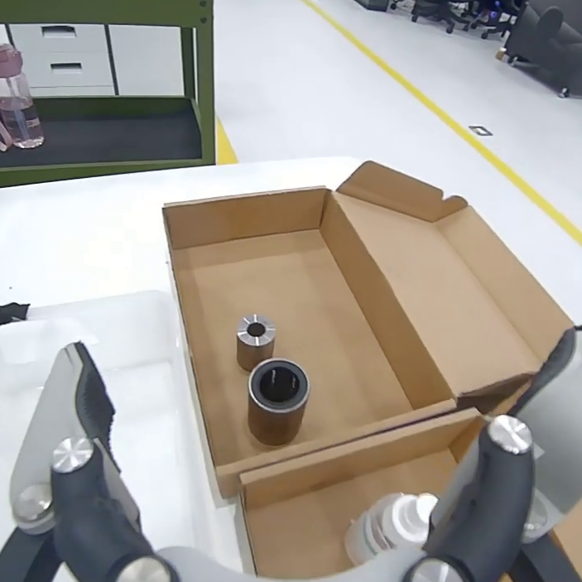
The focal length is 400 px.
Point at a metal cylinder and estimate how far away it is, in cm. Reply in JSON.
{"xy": [279, 387], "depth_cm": 34.5}
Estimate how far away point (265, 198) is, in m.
0.489
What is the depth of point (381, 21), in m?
3.191
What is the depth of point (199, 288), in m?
0.468
